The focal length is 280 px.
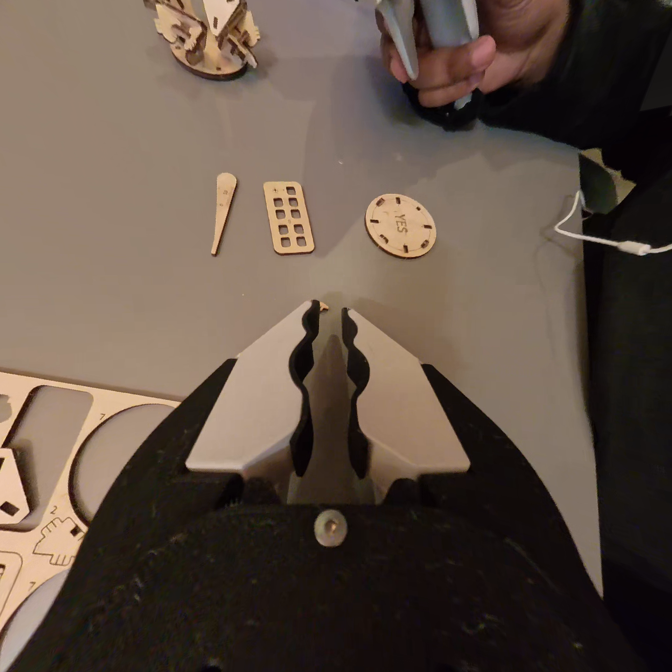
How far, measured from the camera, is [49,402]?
0.126m

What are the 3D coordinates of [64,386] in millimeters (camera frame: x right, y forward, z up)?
(-121, 126, -22)

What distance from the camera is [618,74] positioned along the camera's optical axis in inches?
9.19

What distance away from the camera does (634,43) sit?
22.3 cm

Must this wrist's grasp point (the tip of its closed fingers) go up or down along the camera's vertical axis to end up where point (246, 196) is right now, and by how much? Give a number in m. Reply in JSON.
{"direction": "up", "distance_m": 0.075}

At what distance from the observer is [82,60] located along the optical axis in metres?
0.185

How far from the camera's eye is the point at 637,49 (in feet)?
0.740

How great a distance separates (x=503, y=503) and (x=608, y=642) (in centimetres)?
2.0

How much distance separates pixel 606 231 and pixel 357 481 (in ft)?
0.927

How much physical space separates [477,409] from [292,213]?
0.162 m

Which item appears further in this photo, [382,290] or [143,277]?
[382,290]

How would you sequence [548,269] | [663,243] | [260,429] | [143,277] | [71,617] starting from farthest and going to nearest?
[548,269]
[663,243]
[143,277]
[260,429]
[71,617]

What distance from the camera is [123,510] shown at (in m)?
0.056

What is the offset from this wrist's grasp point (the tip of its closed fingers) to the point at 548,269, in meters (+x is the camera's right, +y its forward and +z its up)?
(0.166, 0.068, 0.037)

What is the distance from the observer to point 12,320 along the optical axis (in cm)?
13.2

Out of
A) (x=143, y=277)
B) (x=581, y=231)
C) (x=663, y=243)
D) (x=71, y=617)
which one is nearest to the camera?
(x=71, y=617)

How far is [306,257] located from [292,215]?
3.2cm

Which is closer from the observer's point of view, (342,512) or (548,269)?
(342,512)

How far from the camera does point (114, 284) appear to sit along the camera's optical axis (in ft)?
0.484

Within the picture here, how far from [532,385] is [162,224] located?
0.250 meters

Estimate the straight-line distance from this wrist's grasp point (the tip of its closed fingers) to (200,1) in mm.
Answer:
289

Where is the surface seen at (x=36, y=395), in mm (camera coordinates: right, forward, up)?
(-133, 125, -26)

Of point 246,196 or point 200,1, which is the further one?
point 200,1

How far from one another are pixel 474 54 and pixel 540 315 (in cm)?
17.9

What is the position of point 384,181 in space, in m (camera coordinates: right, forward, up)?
(0.037, 0.212, 0.116)

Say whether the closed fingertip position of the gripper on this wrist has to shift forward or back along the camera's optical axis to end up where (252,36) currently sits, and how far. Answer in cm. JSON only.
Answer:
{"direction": "forward", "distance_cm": 4.4}

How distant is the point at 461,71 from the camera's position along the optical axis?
19.5 centimetres
